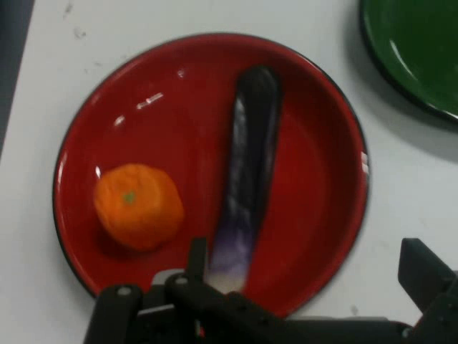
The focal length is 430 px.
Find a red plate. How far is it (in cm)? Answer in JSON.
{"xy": [159, 112], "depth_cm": 38.8}
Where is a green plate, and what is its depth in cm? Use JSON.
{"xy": [411, 35], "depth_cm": 37.4}
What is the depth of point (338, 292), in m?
0.32
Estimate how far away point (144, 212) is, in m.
0.30
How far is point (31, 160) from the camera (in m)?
0.40
